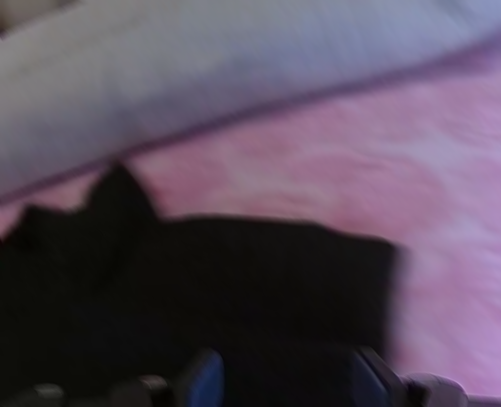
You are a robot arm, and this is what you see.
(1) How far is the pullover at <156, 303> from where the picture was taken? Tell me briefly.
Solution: The depth is 333 mm.
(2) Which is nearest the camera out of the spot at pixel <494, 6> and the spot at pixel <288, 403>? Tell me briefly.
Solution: Looks like the spot at pixel <288, 403>.
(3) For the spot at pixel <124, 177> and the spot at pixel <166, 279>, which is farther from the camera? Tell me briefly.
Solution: The more distant is the spot at pixel <124, 177>.
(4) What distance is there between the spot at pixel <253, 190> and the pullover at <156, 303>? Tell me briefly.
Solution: About 126 mm apart.
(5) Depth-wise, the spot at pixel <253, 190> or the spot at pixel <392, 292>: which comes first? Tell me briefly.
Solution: Should be the spot at pixel <392, 292>.
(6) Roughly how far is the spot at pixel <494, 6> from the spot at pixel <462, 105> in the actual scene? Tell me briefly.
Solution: About 140 mm, straight-line.
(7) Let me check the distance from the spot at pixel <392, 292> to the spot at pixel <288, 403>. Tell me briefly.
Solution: Best guess: 94 mm.
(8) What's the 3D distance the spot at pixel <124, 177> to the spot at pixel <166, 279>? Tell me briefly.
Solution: roughly 126 mm
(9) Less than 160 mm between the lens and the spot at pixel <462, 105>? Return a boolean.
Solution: False
